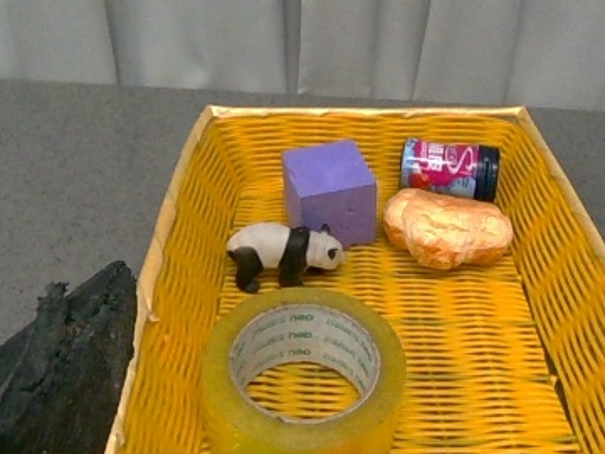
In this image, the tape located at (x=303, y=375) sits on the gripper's left.
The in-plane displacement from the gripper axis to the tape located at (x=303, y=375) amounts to 1.5 in to the left and 10.0 in down.
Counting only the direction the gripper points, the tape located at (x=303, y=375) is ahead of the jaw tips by 8.4 in.
